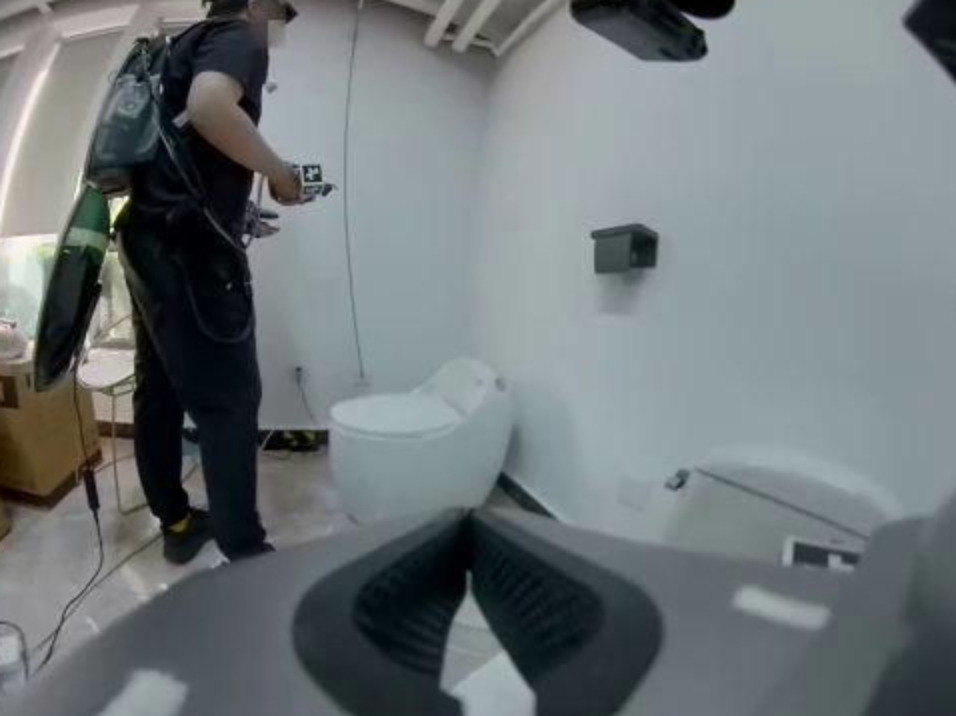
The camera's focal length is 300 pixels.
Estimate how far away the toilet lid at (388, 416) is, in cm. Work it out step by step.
Physical size ≈ 42.8 cm
Opposite edges: (333, 416), (459, 416)
Size in pixels = 459 − 333 = 126 px
Depth = focal length × physical size ÷ size in pixels = 300 × 42.8 ÷ 126 = 101.9 cm
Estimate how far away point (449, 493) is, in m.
1.005
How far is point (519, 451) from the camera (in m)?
1.311
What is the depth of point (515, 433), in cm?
134.7
